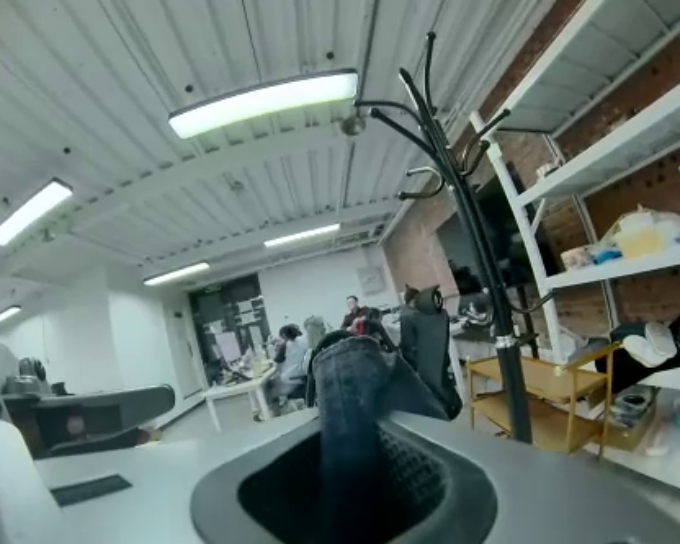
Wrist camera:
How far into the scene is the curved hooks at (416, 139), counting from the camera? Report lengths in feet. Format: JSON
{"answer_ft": 1.6}

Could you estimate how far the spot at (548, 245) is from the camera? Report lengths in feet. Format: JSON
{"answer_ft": 3.6}

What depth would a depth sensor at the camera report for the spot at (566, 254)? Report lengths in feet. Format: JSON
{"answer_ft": 2.9}

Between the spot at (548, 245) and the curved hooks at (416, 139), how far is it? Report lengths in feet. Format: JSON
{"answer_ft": 3.7}

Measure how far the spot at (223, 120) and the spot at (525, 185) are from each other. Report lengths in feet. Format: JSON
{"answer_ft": 7.1}

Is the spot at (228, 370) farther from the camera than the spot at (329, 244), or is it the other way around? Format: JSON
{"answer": "spot at (329, 244)"}

